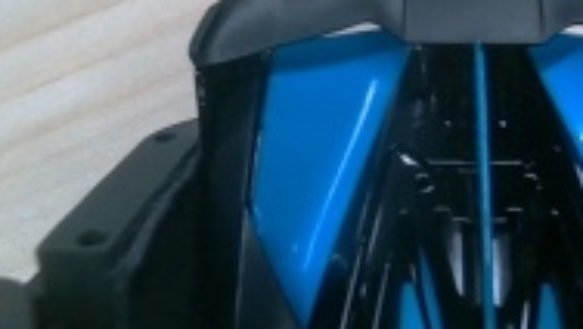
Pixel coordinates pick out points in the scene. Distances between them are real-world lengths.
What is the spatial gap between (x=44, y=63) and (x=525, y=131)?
8.7cm

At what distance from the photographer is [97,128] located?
0.388 feet

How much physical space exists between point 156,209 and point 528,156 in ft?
0.134

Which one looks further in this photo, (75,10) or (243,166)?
(75,10)

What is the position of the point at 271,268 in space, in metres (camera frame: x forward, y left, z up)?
(0.076, 0.002, -0.011)

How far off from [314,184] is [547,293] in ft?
0.092

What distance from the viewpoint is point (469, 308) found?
0.234 feet

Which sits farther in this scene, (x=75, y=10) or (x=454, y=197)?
(x=75, y=10)

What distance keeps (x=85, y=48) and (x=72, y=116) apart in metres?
0.013

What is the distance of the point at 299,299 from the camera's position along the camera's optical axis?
75mm

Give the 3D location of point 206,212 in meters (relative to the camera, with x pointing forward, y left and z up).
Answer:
(0.082, 0.010, -0.006)

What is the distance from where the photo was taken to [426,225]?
74 millimetres

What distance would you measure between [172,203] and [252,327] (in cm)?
1.6

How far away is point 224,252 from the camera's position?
7.9 cm

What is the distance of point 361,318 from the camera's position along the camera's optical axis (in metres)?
0.074

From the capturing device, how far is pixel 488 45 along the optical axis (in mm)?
70

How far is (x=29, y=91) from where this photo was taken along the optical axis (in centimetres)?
12.2

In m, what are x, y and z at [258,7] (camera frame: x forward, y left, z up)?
(0.075, 0.003, 0.017)

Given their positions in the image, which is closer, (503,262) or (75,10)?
(503,262)

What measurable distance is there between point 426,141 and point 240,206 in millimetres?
22

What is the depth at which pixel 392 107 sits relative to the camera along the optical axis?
0.073 m
